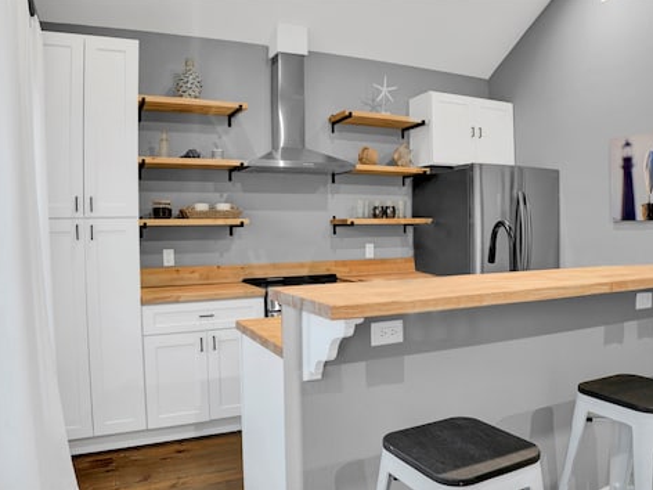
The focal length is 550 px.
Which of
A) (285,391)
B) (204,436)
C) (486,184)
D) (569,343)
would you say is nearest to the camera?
(285,391)

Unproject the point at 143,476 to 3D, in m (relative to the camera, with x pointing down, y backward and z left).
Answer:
(1.20, -2.88, 0.95)

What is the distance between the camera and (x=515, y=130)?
190 inches

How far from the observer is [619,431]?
2.04m

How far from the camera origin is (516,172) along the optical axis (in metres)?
4.22

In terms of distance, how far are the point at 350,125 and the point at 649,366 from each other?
9.41ft

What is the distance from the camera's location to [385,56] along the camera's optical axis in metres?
4.59

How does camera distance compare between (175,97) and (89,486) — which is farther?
(175,97)

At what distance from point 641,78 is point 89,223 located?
372 centimetres

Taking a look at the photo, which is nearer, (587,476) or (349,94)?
(587,476)

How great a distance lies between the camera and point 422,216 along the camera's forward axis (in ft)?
15.3

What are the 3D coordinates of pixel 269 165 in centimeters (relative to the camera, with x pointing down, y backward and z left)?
(-54, -374, 39)

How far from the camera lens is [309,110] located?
4.37 metres

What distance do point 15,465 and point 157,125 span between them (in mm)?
2955

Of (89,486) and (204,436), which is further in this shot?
(204,436)

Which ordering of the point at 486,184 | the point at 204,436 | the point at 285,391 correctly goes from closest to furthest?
the point at 285,391
the point at 204,436
the point at 486,184

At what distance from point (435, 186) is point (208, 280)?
77.0 inches

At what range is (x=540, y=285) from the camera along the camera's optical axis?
1.73 m

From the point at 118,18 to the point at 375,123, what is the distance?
6.67 feet

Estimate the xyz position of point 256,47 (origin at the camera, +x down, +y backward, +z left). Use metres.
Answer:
(-1.48, -4.15, 0.52)

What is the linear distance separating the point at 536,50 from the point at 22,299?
4.45 m

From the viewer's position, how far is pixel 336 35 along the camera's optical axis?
428 centimetres

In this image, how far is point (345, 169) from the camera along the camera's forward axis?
4.01 m
